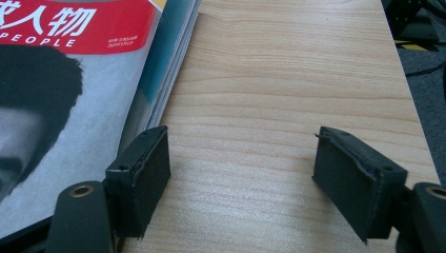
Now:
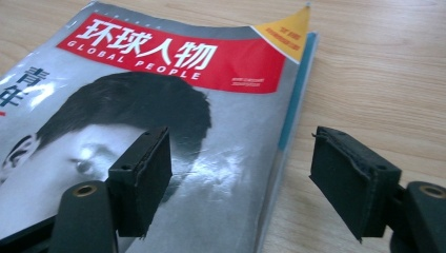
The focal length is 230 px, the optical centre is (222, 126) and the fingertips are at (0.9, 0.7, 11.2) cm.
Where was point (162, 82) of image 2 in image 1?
[30, 54]
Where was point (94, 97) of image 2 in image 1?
out of view
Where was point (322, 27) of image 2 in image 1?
out of view
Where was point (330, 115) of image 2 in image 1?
[217, 68]
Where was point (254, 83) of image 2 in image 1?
[128, 42]
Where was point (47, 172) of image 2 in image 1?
out of view
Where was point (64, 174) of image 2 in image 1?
out of view
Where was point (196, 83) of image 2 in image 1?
[70, 51]
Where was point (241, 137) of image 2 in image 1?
[110, 99]
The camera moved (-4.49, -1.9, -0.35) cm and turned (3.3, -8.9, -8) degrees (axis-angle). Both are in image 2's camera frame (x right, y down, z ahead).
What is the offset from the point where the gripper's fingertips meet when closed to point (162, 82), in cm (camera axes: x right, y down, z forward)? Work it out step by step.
Same point in image 1: (30, 54)
Lens distortion: small
With the camera's turn undone = (30, 54) rotated by (-3.3, 8.9, 8) degrees = (96, 54)
Disparity in x = 96 − 162 = -66 px
Pixels from centre = 96 − 222 = -126 px
Depth = (focal length × move right − pixels from centre × move ahead) ÷ disparity = (230 × (-4.49) − (-126) × (-0.35)) ÷ (-66) = (-1032.7 − 44.1) ÷ (-66) = -1076.8 ÷ (-66) = 16.3 cm
Right of the camera = (x − centre x) × depth ÷ focal length = (162 − 222) × 16.3 ÷ 230 = -4.3 cm
Down from the camera = (y − centre y) × depth ÷ focal length = (82 − 126) × 16.3 ÷ 230 = -3.1 cm
Offset = (right, down, depth) − fingertips = (-4.3, -3.1, 16.3) − (0.9, 0.7, 11.2) = (-5.2, -3.8, 5.1) cm
Between the fingers? no
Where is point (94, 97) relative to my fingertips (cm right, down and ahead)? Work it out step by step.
Same point in image 1: out of view, so can't triangulate
Estimated depth ≈ 15.5 cm
Right of the camera = (x − centre x) × depth ÷ focal length = (94 − 222) × 15.5 ÷ 230 = -8.6 cm
Down from the camera = (y − centre y) × depth ÷ focal length = (97 − 126) × 15.5 ÷ 230 = -2.0 cm
Offset = (right, down, depth) − fingertips = (-8.6, -2.0, 15.5) − (0.9, 0.7, 11.2) = (-9.5, -2.7, 4.3) cm
Between the fingers? no
